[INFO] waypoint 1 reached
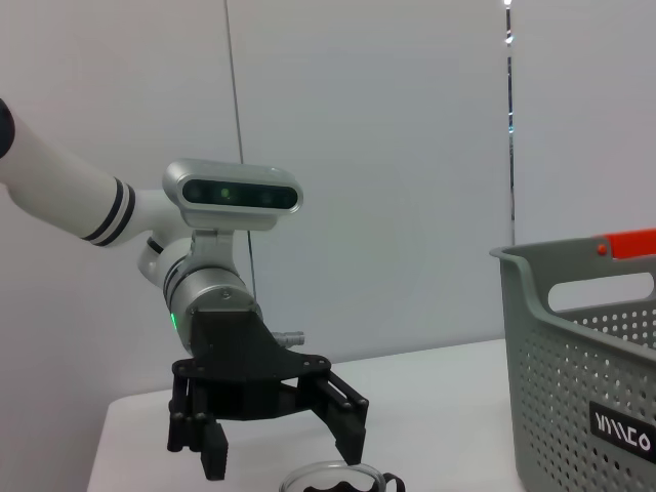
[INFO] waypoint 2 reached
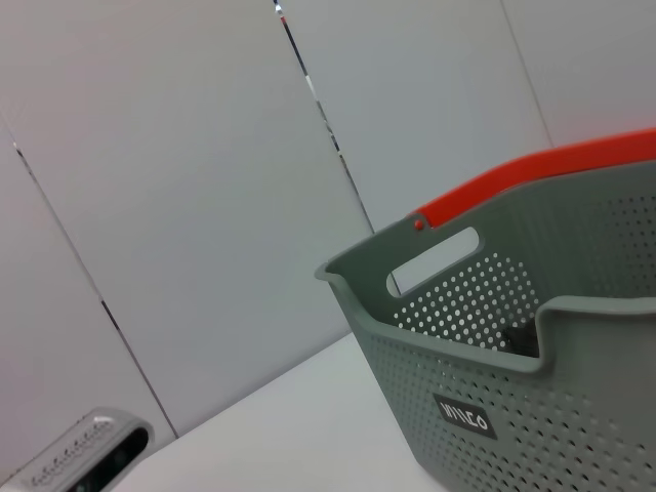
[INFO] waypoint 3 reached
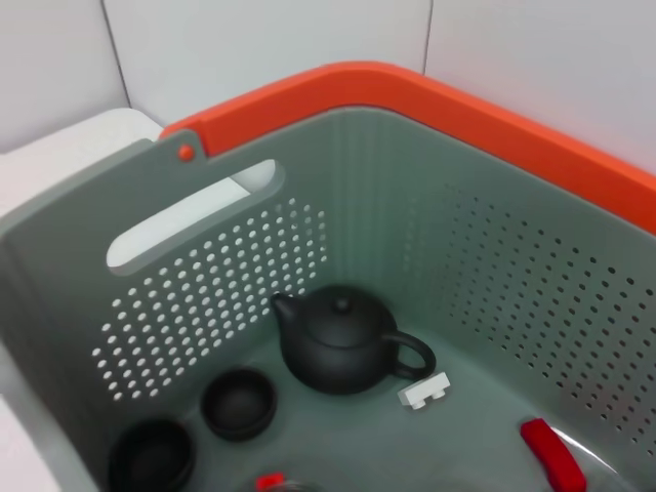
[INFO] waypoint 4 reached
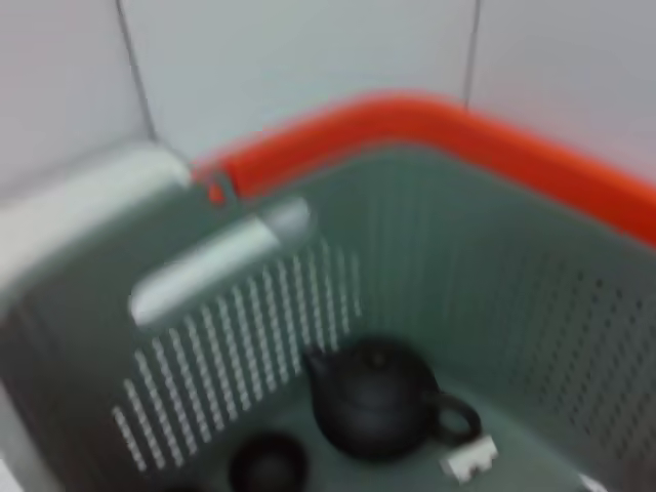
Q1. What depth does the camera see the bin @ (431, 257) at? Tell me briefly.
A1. That's 385 mm.

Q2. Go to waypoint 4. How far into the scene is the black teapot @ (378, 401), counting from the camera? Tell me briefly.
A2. About 375 mm from the camera.

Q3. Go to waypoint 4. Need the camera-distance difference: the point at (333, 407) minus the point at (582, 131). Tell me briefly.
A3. Something like 72 mm.

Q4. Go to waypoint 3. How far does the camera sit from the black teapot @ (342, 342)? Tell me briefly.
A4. 402 mm.

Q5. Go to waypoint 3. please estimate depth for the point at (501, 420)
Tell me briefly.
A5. Estimated at 415 mm.

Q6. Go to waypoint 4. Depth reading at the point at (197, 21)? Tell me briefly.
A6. Roughly 510 mm from the viewpoint.

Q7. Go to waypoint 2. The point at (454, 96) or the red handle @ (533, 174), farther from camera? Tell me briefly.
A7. That's the point at (454, 96).

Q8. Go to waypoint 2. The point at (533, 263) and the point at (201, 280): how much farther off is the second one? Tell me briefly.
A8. Looks like 242 mm.

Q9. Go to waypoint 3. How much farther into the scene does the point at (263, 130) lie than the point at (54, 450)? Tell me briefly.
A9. by 122 mm

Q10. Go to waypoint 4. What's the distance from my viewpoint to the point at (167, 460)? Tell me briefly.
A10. It's roughly 366 mm from the lens.

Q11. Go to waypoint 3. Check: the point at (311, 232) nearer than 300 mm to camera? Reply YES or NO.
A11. NO

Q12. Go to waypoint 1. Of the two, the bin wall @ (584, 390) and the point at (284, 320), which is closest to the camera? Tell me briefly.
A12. The bin wall @ (584, 390) is closest.

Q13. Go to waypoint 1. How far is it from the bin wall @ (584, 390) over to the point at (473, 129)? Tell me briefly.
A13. Around 547 mm.

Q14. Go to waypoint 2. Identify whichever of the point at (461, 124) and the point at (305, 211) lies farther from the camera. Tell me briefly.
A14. The point at (305, 211), it's more distant.

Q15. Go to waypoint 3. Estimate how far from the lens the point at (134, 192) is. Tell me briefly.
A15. The depth is 311 mm.

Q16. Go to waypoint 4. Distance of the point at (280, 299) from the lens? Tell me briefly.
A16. It's roughly 372 mm from the lens.

